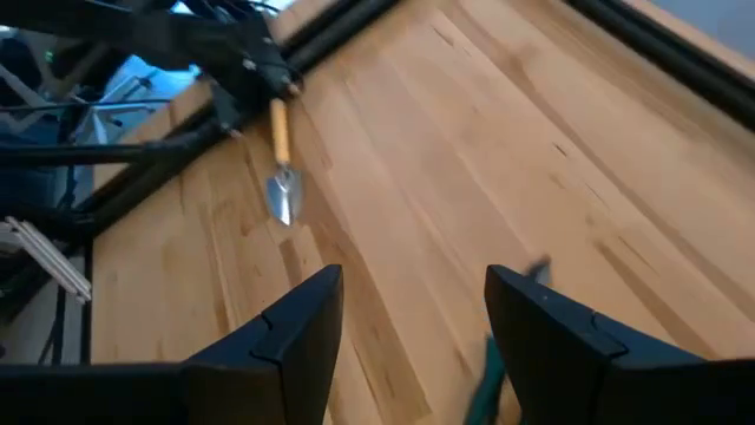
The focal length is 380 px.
Report the horizontal and vertical correction that brings the gripper in line with the wooden handle at pixel column 278, row 113.
A) left by 14.8 centimeters and up by 0.2 centimeters
B) right by 14.8 centimeters and up by 0.2 centimeters
A)
If the gripper were to line up with the wooden-handled trowel, would it shift left or right?
A) right
B) left
B)
What is the projected distance from the fingertips to the wooden handle at pixel column 278, row 113 along the approach direction?
A) 14.4 centimeters
B) 8.6 centimeters
C) 41.1 centimeters
D) 24.4 centimeters
C)
what's the forward distance to the wooden-handled trowel from the fingertips along the approach axis
A) 90.9 centimeters
B) 56.3 centimeters
C) 21.7 centimeters
D) 34.9 centimeters
D)
